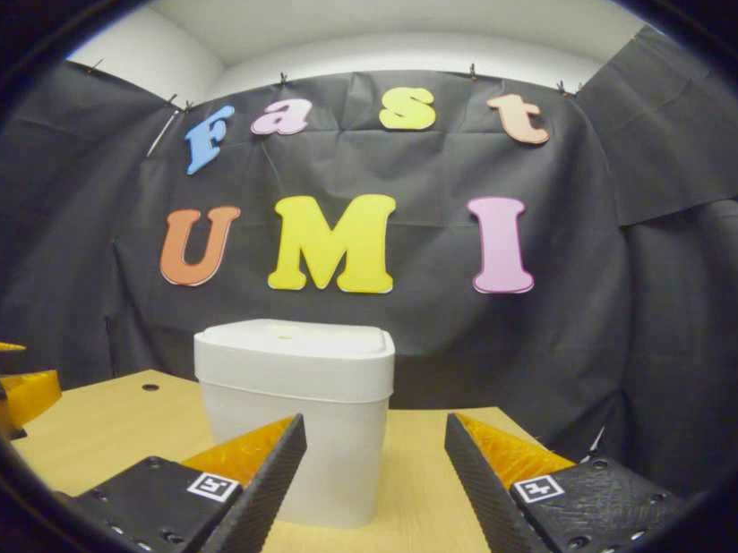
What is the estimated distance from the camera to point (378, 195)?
30.94 inches

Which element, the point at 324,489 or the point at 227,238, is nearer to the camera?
the point at 324,489

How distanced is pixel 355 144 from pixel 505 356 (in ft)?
2.779

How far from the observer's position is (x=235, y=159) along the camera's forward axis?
87.2 centimetres

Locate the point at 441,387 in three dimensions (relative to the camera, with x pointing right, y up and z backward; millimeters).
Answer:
(195, -339, -696)

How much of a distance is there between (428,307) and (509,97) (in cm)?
91.1

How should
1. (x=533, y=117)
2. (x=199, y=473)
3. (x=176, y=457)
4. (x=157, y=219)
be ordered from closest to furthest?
(x=199, y=473), (x=176, y=457), (x=533, y=117), (x=157, y=219)

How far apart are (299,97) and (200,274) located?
0.845m

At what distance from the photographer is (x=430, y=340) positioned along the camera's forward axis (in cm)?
70.4

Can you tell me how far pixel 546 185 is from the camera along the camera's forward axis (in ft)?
2.229

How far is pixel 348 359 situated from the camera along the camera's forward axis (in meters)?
0.220

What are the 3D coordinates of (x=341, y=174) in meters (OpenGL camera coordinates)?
(-0.085, 0.353, -0.814)

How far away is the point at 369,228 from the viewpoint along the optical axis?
77.3cm

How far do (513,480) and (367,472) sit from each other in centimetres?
20.8

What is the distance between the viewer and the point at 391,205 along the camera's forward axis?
0.776 meters

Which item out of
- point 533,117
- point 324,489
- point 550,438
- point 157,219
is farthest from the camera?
point 157,219

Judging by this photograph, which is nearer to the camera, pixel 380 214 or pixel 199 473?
pixel 199 473

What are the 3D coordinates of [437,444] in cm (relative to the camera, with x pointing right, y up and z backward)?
(14.2, -40.0, -49.2)

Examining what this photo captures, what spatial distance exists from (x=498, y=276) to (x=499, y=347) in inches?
8.52

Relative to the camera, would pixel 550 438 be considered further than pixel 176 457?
Yes

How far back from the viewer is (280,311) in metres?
0.767

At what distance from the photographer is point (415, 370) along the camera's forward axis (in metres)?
0.704

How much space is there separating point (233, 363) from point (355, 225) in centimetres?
61.6
